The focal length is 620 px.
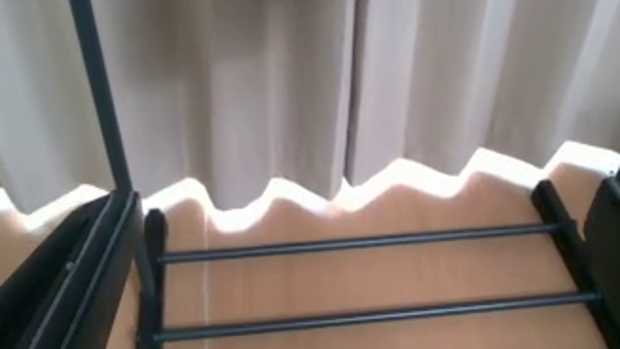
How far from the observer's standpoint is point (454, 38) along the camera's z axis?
1.051m

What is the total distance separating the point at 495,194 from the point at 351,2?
52.3cm

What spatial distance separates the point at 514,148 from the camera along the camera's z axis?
125.1 cm

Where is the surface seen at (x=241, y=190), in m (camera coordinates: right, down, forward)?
(-0.126, 0.031, 1.168)

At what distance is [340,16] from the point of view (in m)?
0.944

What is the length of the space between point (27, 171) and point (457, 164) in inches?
31.50

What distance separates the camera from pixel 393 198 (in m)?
1.228

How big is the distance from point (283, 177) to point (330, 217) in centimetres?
12.7

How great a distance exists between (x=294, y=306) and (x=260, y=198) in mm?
273

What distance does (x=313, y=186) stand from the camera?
47.16 inches

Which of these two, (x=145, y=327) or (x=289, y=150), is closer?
(x=145, y=327)

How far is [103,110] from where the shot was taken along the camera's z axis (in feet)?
2.544

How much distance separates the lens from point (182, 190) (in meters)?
1.203

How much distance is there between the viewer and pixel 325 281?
41.72 inches

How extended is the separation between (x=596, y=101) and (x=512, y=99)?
186 mm

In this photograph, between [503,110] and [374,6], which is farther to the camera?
[503,110]

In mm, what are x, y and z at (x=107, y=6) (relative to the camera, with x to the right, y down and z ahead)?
(-298, -246, 943)

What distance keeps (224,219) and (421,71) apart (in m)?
0.452

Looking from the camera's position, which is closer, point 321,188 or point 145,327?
point 145,327

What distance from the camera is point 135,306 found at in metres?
1.006

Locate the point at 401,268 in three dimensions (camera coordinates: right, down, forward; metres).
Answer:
(0.162, 0.167, 1.085)
